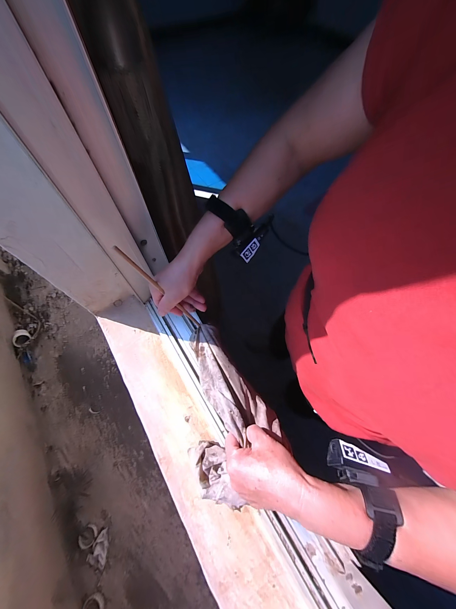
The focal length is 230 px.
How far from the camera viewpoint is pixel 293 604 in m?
0.317

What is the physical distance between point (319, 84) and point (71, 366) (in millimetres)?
1724

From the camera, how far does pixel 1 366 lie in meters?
1.322

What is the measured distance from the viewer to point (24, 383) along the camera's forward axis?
1.348 metres

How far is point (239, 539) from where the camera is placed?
34.9 cm

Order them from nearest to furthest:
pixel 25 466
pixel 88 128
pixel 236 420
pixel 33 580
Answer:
1. pixel 88 128
2. pixel 236 420
3. pixel 33 580
4. pixel 25 466

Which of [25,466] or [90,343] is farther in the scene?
[90,343]

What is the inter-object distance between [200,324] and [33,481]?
4.416 feet

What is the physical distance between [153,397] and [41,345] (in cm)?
153.0

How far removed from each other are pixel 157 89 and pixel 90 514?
5.378 ft

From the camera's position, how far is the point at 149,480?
3.819ft

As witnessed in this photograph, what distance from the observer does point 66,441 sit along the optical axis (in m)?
1.237

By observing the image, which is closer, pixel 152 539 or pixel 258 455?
pixel 258 455

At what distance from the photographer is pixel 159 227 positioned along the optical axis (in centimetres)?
48.8

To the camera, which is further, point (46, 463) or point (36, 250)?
point (46, 463)

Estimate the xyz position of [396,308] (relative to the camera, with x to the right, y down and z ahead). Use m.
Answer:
(0.117, 0.003, 0.158)

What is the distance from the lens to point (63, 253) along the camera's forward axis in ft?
1.221

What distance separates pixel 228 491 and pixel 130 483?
3.873 feet

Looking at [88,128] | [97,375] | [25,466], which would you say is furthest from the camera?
[97,375]

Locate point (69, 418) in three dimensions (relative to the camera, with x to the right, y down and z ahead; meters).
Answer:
(-0.908, 0.651, 1.298)

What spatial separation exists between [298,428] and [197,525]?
923mm

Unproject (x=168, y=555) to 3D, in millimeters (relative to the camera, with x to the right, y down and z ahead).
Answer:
(-269, 1130, 1025)

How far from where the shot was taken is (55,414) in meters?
1.311
